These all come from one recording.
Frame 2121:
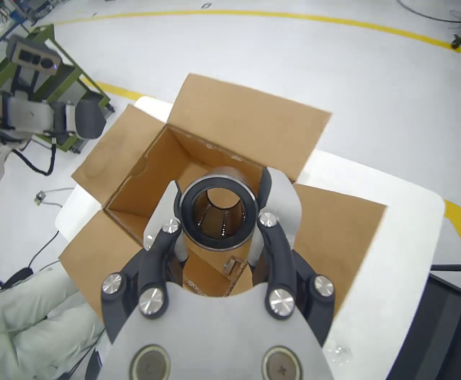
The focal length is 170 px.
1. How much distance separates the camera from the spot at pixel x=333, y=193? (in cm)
23.0 cm
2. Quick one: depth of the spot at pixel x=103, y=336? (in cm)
64.3 cm
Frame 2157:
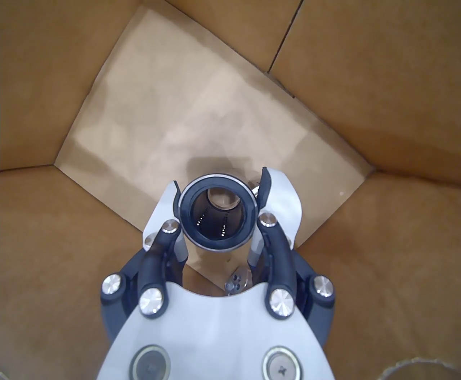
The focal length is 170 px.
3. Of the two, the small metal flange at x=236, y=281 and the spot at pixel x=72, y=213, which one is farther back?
the small metal flange at x=236, y=281
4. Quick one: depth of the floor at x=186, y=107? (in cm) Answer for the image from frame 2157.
16.6 cm
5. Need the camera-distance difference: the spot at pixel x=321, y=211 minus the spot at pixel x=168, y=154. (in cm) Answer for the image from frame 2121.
-19.6 cm
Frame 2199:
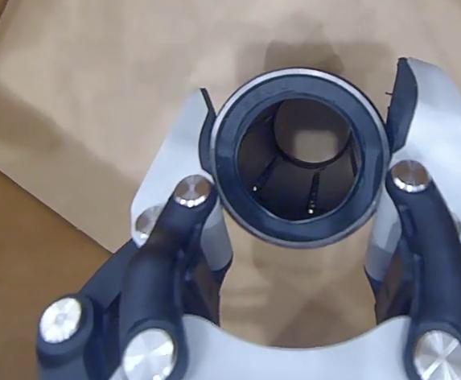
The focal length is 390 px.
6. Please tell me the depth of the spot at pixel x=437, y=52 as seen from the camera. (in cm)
13.9 cm
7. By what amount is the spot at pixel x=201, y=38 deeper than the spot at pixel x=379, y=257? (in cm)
7.4 cm
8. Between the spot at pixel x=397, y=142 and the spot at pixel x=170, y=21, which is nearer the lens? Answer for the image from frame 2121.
the spot at pixel x=397, y=142
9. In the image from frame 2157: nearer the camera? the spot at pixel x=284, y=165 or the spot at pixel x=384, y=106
the spot at pixel x=384, y=106
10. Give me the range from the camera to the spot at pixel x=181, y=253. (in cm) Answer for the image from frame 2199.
8.5 cm
